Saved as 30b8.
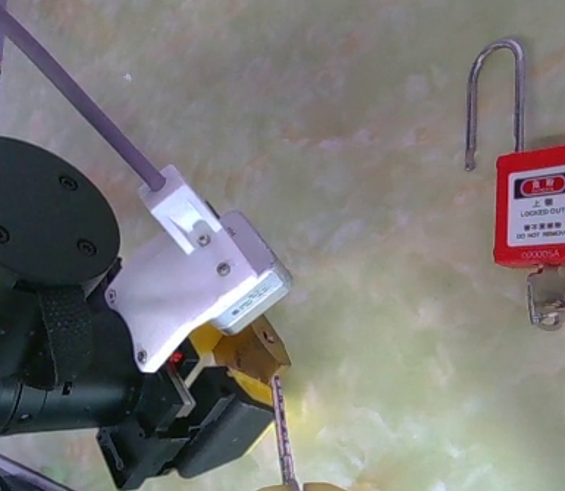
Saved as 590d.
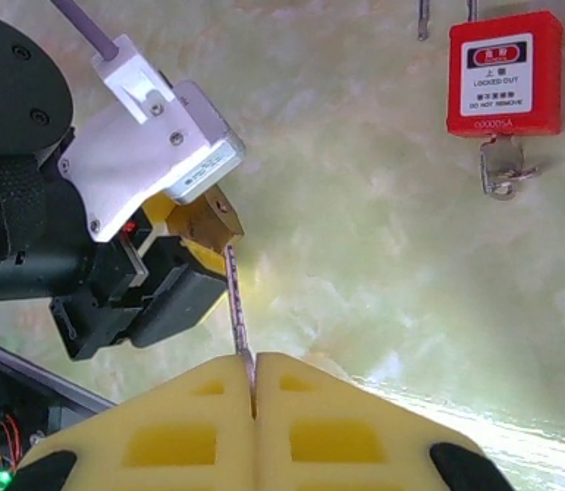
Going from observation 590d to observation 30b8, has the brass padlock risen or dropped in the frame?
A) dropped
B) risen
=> A
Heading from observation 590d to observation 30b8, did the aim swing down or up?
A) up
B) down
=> A
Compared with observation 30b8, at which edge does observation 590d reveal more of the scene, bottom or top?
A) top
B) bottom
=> B
